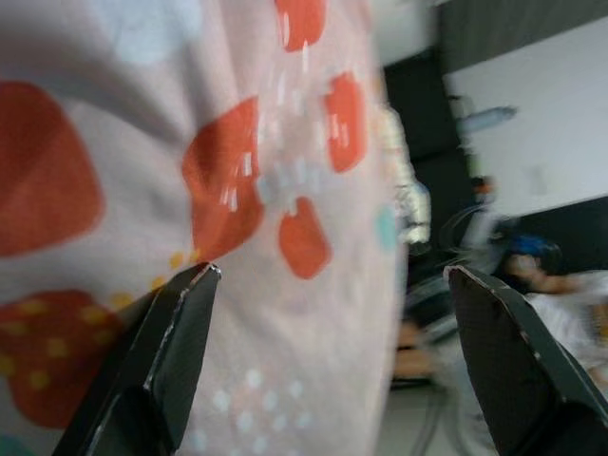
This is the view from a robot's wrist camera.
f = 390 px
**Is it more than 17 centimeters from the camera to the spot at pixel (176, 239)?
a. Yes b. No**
b

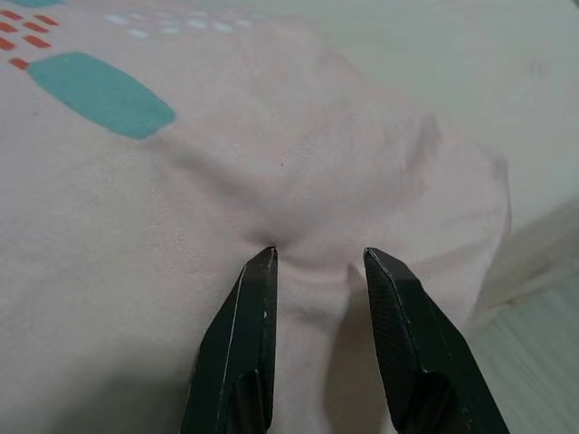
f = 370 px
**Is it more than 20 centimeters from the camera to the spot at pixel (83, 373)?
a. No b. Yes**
a

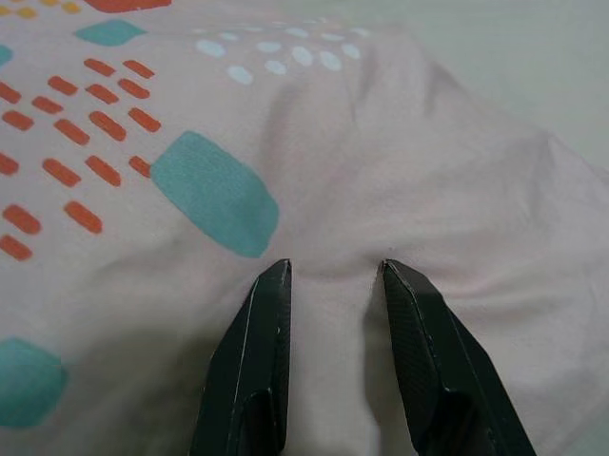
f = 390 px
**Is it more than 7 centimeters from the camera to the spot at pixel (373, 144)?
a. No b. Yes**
b

